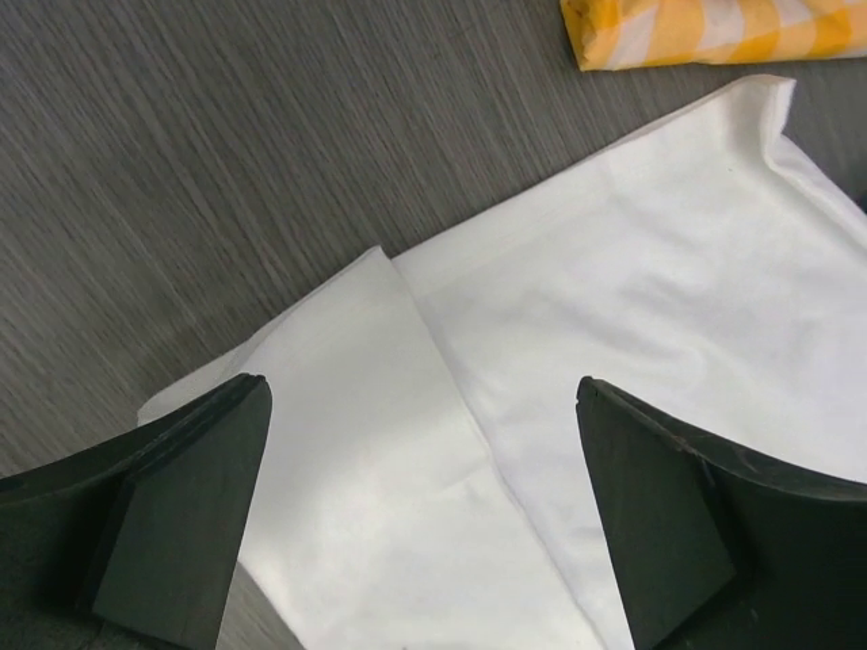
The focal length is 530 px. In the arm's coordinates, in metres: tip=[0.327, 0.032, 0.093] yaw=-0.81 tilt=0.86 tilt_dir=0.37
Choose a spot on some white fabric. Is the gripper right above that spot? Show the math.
White fabric: pixel (684, 270)
Spot straight below the gripper: (347, 355)
Error right in the picture ≈ 0.180 m
Error up in the picture ≈ 0.036 m
Picture right, in the arm's axes = (cos(yaw), sin(yaw)) = (cos(-0.81), sin(-0.81)) = (0.689, -0.724)
Picture up, in the arm's axes = (-sin(yaw), cos(yaw)) = (0.724, 0.689)
Move = error right · picture right + error up · picture up = 0.180 · (0.689, -0.724) + 0.036 · (0.724, 0.689) = (0.150, -0.106) m
New position = tip + move = (0.327, 0.032) + (0.150, -0.106) = (0.477, -0.074) m
Distance to move = √(0.150² + (-0.106)²) = 0.184 m
Lined up (within 0.02 m)? 0.184 ≥ 0.02, so no
